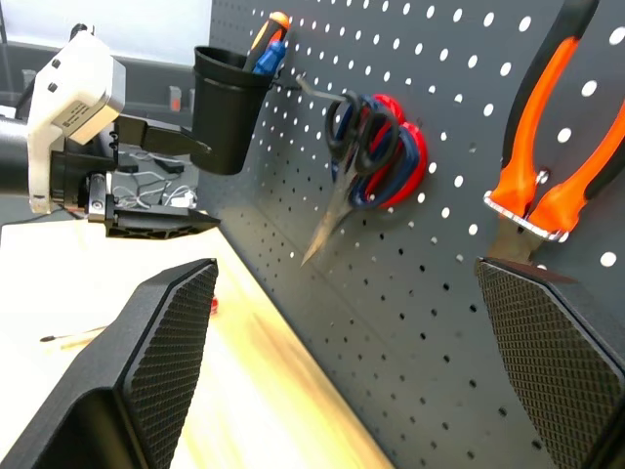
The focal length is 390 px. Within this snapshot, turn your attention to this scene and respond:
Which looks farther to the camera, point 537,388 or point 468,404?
point 468,404

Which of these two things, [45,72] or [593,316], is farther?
[45,72]

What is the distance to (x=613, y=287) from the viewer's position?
0.18 metres

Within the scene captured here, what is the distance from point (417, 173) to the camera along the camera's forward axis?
0.886ft

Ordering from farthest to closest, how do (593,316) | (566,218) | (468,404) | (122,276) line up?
(122,276)
(468,404)
(566,218)
(593,316)

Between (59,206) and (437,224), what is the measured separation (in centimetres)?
25.0

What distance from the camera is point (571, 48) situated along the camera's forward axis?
0.16 metres

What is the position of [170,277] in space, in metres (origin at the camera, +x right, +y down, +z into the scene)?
(-0.030, 0.009, 0.084)

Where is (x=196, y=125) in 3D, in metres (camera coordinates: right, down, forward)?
(-0.117, -0.115, 0.406)

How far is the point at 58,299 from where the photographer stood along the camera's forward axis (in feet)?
1.43

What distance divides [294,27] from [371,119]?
18.5cm

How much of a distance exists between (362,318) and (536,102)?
22.7 centimetres

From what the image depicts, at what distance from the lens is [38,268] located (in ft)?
1.57

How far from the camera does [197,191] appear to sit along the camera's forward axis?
2.339 ft

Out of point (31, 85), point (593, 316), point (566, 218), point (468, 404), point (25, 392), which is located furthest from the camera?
point (25, 392)

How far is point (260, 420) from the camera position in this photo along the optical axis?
35.1 centimetres

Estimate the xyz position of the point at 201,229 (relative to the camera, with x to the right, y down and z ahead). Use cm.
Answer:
(-7.5, -0.4, 27.3)

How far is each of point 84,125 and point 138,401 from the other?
187 millimetres

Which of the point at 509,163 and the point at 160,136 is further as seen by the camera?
the point at 160,136

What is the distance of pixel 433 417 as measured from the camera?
0.961 feet

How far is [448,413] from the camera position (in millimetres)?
279

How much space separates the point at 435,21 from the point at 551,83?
0.361ft

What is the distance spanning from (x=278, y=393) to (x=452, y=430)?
17.1cm
